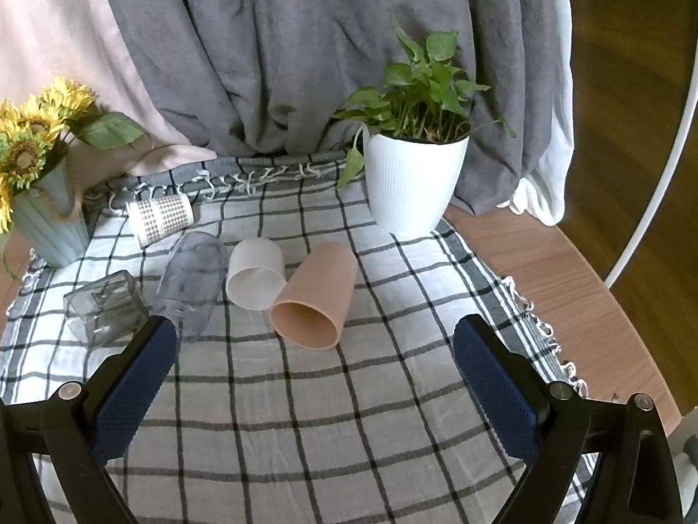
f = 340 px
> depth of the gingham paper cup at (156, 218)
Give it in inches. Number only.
18.2
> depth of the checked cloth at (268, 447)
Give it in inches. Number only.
10.4
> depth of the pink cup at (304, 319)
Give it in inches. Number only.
14.3
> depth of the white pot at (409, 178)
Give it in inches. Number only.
16.0
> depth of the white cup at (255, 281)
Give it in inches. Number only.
14.5
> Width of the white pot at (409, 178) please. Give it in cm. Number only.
11.9
